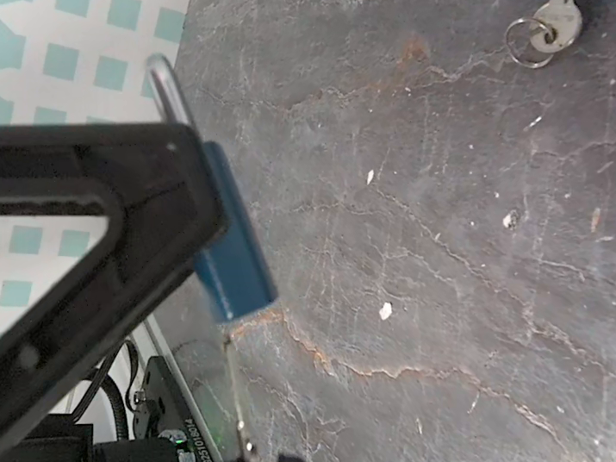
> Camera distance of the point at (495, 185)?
22.4 centimetres
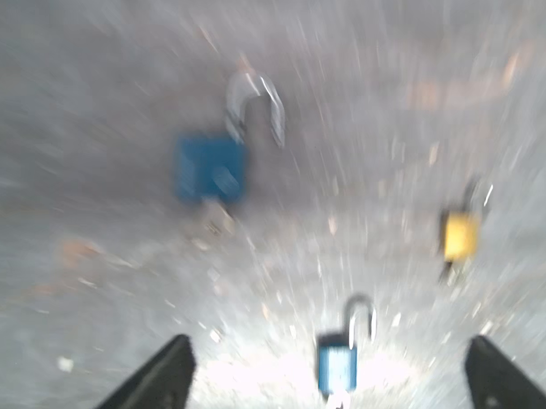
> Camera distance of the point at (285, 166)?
19.7 centimetres
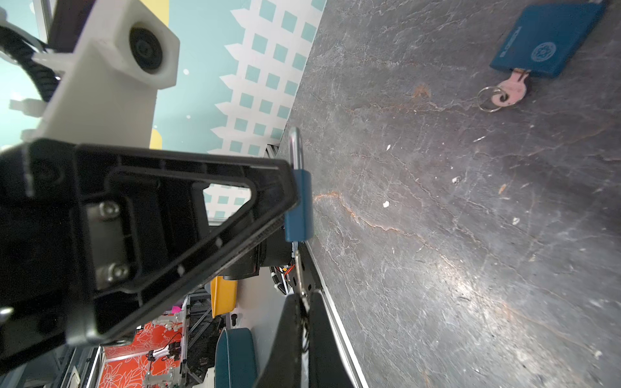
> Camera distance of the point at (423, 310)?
19.2 centimetres
